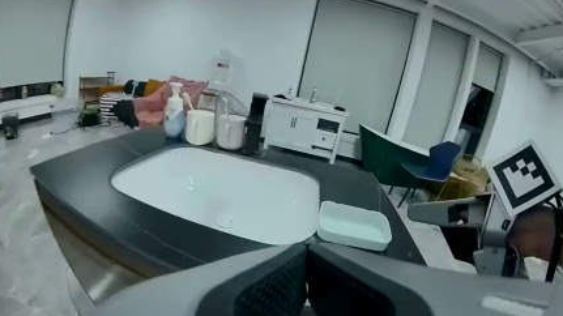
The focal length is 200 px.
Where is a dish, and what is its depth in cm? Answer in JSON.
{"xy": [354, 226], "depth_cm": 33.7}
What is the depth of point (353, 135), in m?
3.062
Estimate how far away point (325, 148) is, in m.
2.669
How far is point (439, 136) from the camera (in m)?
3.084
